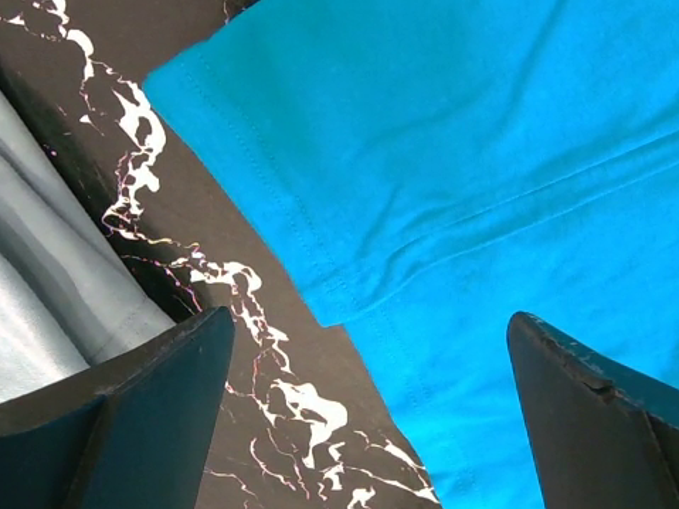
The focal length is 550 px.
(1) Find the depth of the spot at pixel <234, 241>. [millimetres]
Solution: Somewhere near 230 mm.
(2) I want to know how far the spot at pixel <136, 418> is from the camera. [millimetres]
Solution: It's 94 mm away.
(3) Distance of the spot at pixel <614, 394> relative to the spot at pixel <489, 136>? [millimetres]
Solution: approx 121 mm
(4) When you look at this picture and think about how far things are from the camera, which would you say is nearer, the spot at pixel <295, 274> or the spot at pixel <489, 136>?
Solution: That's the spot at pixel <489, 136>.
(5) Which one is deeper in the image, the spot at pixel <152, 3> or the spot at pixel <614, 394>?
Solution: Looks like the spot at pixel <152, 3>.
